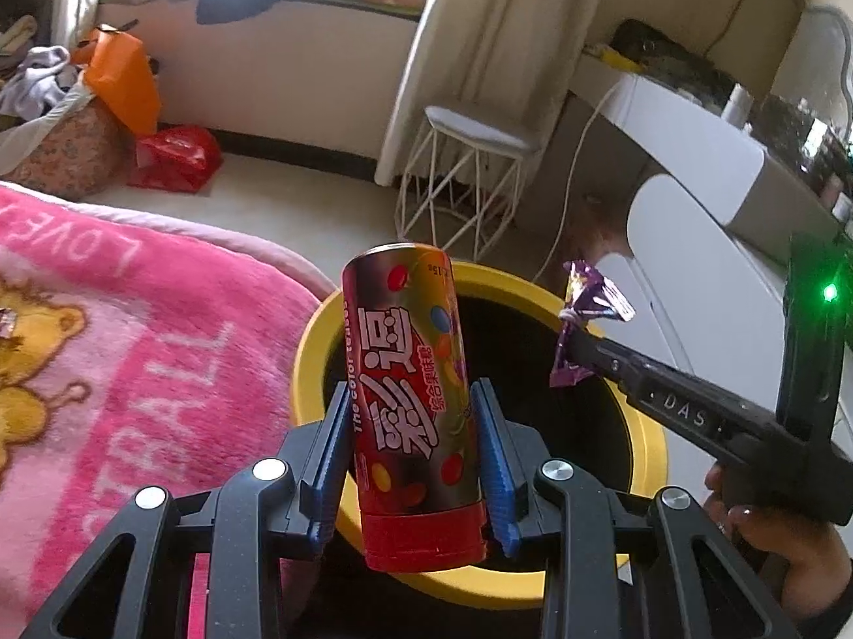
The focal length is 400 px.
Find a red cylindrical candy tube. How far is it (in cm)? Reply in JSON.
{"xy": [415, 401], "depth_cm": 9.9}
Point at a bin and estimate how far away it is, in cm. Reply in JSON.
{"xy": [317, 342], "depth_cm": 23.4}
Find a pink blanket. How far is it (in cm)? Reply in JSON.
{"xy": [102, 381], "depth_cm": 19.6}
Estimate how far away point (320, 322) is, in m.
0.245
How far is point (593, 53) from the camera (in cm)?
97.4
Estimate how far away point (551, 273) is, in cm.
124.4
